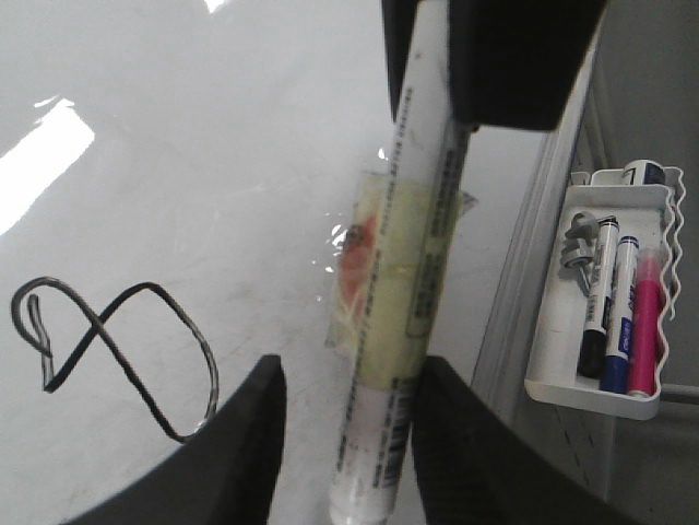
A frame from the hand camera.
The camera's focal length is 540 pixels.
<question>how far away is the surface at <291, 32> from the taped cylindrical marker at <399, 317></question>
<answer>225 mm</answer>
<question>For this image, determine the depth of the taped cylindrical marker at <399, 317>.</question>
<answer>98 mm</answer>
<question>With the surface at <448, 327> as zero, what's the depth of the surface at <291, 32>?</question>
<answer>48 mm</answer>
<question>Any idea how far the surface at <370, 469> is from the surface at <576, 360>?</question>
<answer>342 mm</answer>
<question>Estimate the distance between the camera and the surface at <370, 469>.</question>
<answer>103 mm</answer>
